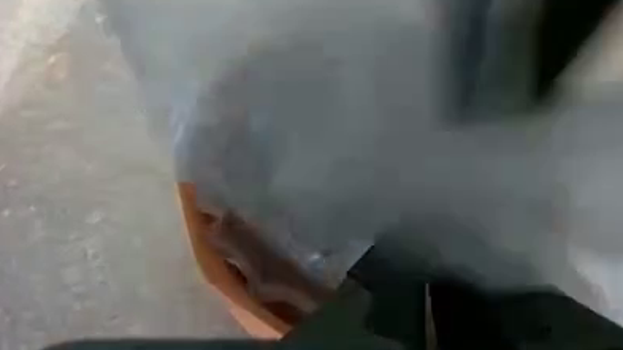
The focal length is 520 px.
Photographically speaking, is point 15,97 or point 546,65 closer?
point 546,65

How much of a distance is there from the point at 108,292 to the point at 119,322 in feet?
0.043

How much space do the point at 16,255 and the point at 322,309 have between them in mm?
185

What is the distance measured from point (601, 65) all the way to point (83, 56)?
273 mm

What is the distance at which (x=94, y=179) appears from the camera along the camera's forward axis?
0.230m

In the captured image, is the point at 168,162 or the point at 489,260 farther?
the point at 168,162

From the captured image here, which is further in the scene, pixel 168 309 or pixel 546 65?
pixel 168 309

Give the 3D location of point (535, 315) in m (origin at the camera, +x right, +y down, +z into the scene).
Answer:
(0.027, 0.017, 0.061)

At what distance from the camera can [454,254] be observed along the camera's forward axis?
8.2cm

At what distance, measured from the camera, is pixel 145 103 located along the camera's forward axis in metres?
0.252

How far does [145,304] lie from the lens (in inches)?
7.96

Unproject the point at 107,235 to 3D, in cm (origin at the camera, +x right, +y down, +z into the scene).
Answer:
(-8.0, 2.3, 21.7)

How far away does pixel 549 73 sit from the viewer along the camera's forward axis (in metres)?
0.100

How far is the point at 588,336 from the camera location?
0.055m

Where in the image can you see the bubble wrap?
(501, 217)

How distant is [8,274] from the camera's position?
0.209 metres

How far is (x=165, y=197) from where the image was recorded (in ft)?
0.740

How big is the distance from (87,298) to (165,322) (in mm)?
31
